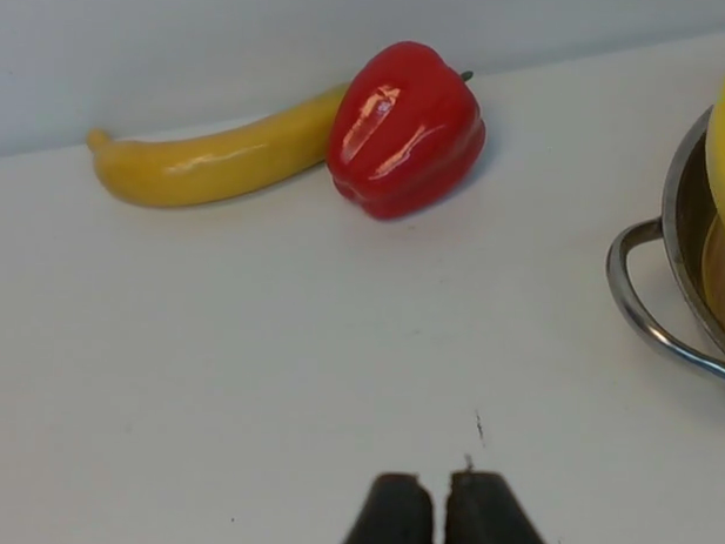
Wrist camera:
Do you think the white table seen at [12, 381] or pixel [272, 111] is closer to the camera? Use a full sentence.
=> Between the white table seen at [12, 381] and pixel [272, 111], the one more in the foreground is the white table seen at [12, 381].
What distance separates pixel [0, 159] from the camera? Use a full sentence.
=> Relative to the camera, pixel [0, 159] sits at a depth of 0.653 m.
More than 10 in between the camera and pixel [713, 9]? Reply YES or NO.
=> YES
